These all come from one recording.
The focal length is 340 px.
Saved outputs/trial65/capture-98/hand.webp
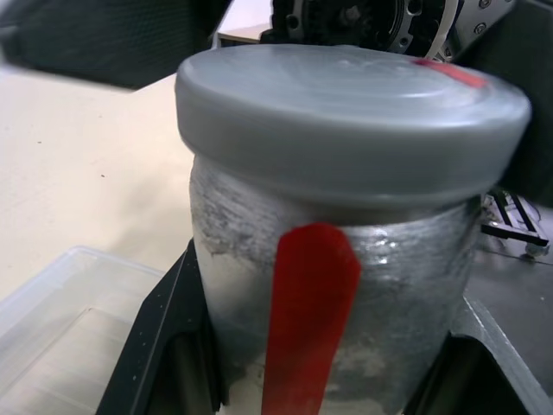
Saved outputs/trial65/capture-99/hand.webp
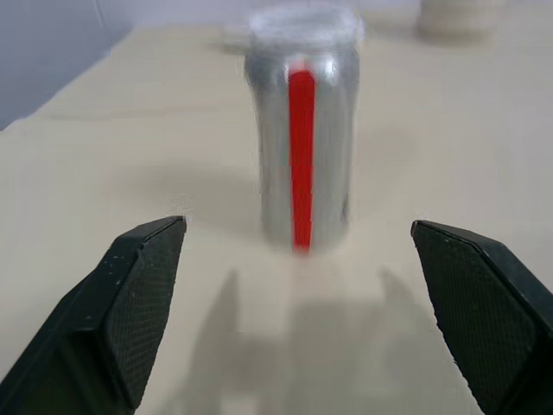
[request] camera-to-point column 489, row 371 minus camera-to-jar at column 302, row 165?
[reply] -85 mm.
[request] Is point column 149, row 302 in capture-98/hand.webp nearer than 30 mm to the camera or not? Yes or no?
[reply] No.
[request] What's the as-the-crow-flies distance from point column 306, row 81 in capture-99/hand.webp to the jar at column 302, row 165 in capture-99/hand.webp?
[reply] 36 mm.
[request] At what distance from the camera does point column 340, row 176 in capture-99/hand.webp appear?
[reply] 163 mm.
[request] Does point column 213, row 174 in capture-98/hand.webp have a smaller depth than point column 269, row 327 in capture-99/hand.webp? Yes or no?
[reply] Yes.
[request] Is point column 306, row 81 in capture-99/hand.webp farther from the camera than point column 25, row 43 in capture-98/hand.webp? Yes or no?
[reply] Yes.
